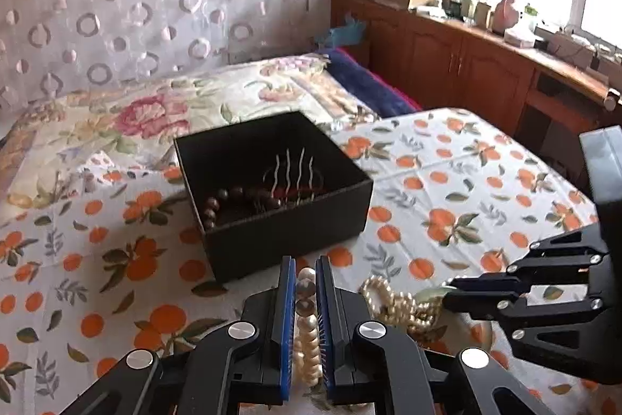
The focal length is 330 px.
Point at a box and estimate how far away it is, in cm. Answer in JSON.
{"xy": [227, 156], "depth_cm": 30.9}
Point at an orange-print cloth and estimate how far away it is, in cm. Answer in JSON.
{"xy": [93, 278], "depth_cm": 22.3}
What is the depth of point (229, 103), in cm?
107.3
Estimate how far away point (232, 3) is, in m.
1.813
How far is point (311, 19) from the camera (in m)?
2.078
